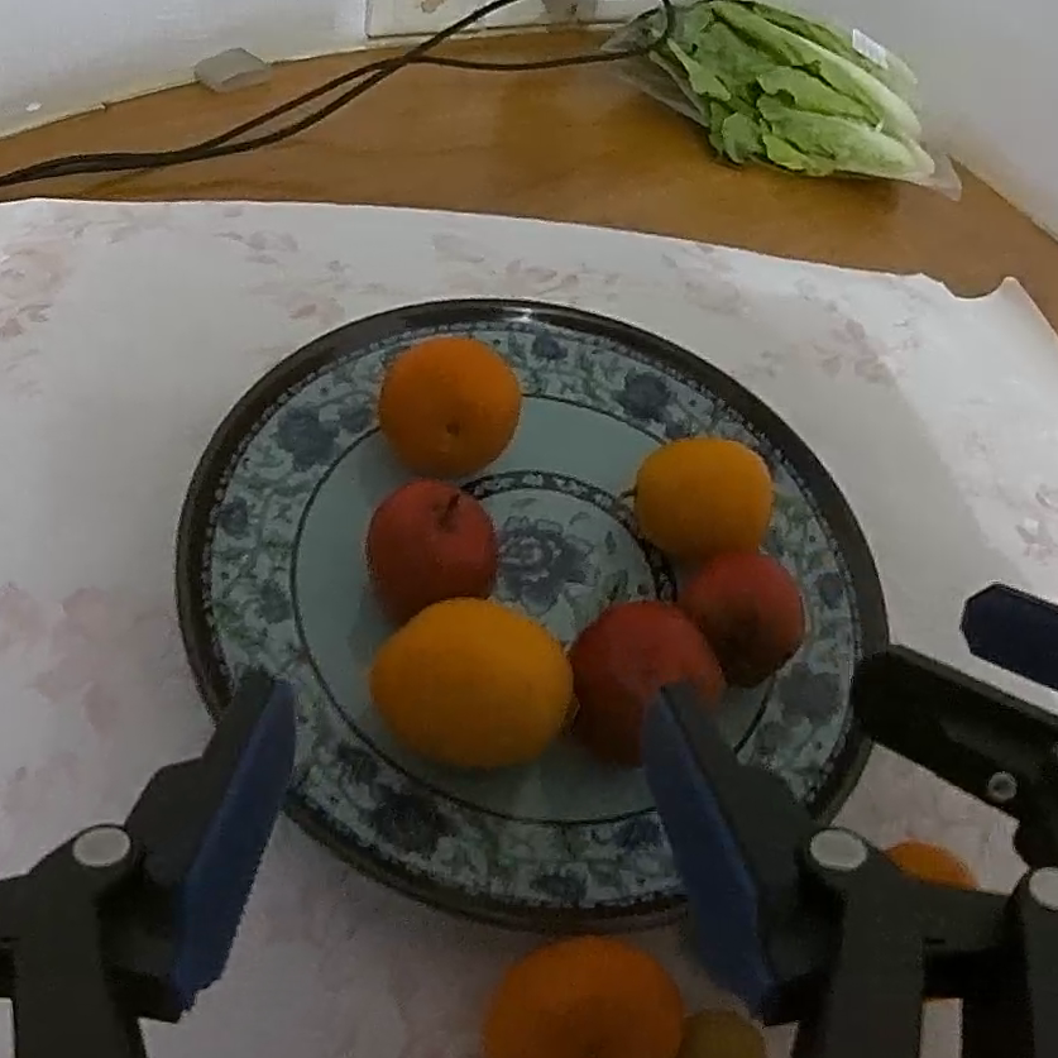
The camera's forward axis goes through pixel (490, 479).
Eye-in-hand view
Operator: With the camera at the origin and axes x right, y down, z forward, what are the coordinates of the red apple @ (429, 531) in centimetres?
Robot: (-0.7, 0.7, 15.9)
